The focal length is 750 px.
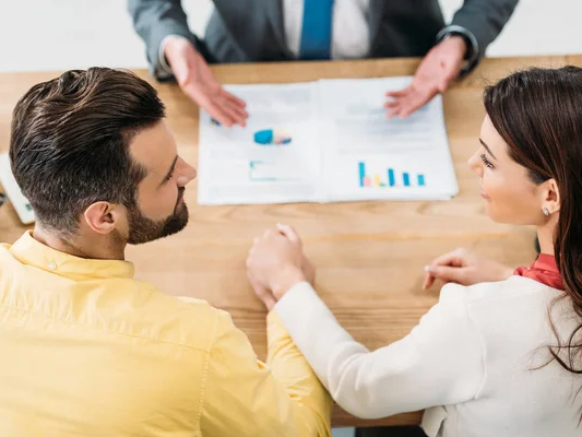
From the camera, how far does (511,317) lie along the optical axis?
1.07 metres

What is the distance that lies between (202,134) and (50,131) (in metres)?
0.61

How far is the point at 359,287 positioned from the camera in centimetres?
136

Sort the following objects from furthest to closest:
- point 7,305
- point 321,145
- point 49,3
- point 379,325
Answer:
1. point 49,3
2. point 321,145
3. point 379,325
4. point 7,305

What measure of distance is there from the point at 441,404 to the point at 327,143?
2.02 ft

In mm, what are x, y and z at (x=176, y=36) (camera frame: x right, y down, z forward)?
(-256, -407, 1673)

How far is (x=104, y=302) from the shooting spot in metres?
1.03

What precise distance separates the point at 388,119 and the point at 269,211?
1.14 feet

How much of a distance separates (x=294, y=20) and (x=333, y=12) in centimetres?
10

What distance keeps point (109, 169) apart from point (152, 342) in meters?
0.24

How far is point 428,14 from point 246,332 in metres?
0.94

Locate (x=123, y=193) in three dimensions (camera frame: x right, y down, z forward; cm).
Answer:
(-23, -3, 105)

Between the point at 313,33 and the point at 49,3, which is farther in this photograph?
the point at 49,3

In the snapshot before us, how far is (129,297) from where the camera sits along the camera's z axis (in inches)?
41.3

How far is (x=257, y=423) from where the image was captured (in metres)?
1.08

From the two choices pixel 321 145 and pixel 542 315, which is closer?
pixel 542 315

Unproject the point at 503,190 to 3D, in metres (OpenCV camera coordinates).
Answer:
(0.33, -0.04, 1.17)

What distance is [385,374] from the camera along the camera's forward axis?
1164 millimetres

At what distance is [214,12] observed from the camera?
6.24 ft

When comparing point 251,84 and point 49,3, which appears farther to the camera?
point 49,3

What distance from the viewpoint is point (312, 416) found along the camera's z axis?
1193 millimetres

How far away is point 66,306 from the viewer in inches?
39.4

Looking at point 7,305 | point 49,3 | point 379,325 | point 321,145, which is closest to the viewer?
point 7,305
